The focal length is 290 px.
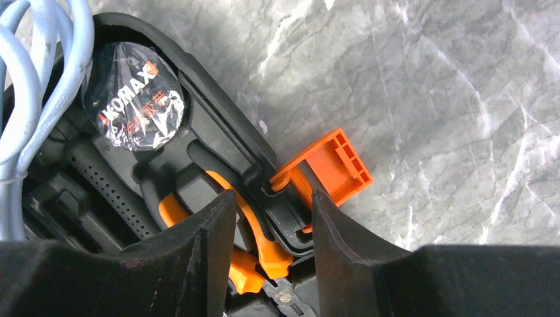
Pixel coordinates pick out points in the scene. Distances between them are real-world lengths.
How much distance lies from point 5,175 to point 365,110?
174mm

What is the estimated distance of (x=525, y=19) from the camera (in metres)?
0.134

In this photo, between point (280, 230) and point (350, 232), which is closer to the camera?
point (350, 232)

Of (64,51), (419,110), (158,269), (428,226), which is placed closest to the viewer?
(158,269)

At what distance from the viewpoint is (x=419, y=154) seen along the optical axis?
161 millimetres

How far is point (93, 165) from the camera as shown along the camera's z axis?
0.154 meters

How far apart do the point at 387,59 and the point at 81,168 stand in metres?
0.173

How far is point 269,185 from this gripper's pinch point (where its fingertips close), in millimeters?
5

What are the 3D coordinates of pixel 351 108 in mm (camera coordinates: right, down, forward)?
(36, -27, 157)

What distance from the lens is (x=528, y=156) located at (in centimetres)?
15.4

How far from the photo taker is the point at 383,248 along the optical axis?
0.070 metres

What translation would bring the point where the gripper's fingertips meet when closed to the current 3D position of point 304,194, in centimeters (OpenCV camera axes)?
(1.6, 0.1, 0.1)

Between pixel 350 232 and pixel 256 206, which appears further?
pixel 256 206

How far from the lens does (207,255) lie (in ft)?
0.265

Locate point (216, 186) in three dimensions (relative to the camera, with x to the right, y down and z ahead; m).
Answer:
(-0.036, 0.015, 0.150)

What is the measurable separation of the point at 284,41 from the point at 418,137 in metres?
0.090

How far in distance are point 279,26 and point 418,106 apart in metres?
0.085

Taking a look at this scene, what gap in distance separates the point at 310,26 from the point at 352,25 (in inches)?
0.84

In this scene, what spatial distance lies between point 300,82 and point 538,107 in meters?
0.124

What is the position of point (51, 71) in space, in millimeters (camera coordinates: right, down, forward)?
(-105, -38, 127)

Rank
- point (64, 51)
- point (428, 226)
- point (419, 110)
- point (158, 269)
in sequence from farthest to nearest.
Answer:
point (428, 226)
point (419, 110)
point (64, 51)
point (158, 269)

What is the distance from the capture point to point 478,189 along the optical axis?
0.163 meters

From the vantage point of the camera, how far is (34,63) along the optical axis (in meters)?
0.123

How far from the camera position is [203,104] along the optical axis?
0.455 ft

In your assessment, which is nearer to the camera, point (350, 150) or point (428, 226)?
point (350, 150)

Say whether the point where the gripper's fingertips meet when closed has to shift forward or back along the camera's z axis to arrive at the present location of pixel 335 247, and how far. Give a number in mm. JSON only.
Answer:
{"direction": "back", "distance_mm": 74}

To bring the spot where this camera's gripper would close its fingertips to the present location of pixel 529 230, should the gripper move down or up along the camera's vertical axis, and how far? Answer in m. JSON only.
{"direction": "down", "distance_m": 0.024}
